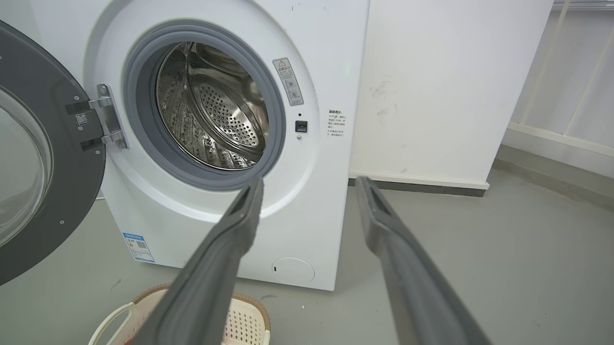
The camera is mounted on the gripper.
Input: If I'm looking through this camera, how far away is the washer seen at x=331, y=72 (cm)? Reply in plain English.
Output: In this image, the depth of the washer seen at x=331, y=72 is roughly 38.0 cm.
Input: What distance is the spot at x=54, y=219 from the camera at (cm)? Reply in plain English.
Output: The camera is separated from the spot at x=54, y=219 by 43.7 cm.
